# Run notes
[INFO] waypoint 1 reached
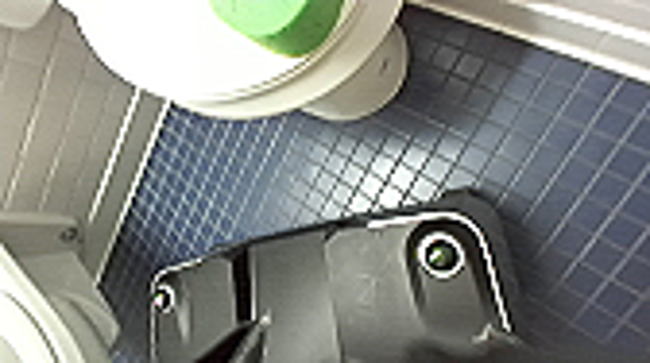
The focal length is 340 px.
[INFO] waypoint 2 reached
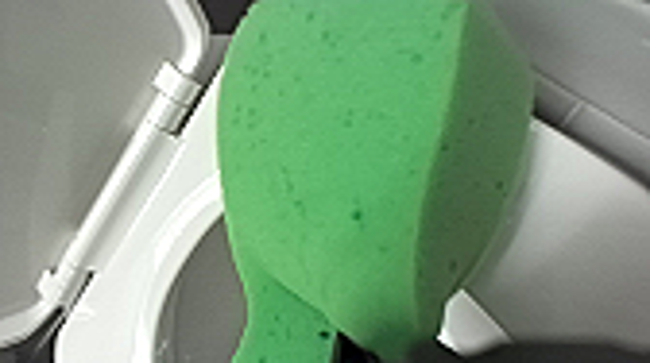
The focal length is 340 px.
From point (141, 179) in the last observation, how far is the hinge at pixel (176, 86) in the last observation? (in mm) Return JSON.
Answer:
{"value_mm": 75}
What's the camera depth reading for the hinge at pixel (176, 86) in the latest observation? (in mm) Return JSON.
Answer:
{"value_mm": 249}
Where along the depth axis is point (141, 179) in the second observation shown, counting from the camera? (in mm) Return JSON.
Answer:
{"value_mm": 256}
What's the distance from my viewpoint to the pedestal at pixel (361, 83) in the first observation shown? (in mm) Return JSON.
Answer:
{"value_mm": 622}
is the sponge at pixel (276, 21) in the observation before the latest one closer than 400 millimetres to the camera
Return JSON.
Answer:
{"value": true}
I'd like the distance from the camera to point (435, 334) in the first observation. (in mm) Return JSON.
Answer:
{"value_mm": 441}
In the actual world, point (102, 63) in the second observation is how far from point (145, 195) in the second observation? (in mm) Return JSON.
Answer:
{"value_mm": 97}
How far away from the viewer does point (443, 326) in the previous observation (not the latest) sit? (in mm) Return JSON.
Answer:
{"value_mm": 439}
